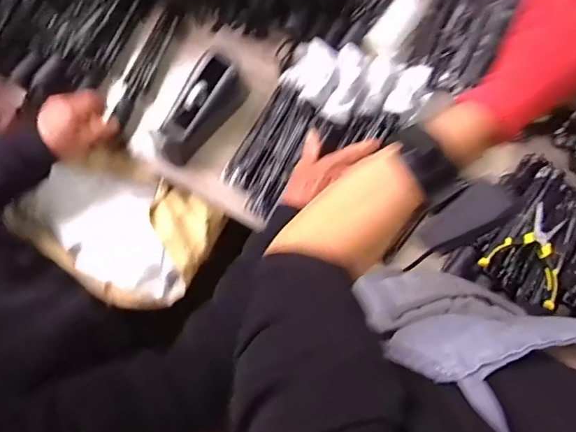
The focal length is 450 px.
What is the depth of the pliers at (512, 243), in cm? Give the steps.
Opposite edges: (480, 258), (556, 307)
Real span across the view ≈ 13.7 cm
Span in pixels = √((556 - 480)² + (307 - 258)²) = 90 px
Distance = focal length × real span / span in pixels = 450 × 13.7 / 90 = 68.5 cm
